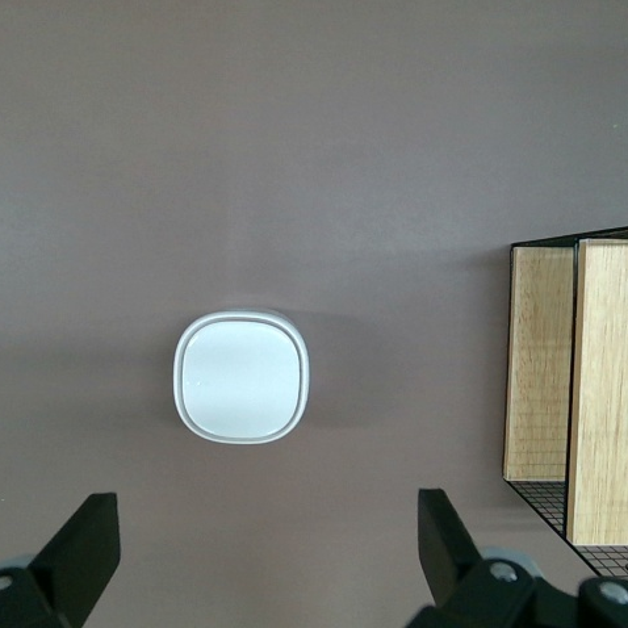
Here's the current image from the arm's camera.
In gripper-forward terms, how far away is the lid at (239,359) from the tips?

Roughly 33.4 centimeters ahead of the tips.

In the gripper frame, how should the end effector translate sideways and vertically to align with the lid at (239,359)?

Move 5.6 centimeters to the left and 3.4 centimeters down.

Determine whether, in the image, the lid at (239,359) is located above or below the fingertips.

The lid at (239,359) appears above the fingertips in the image.

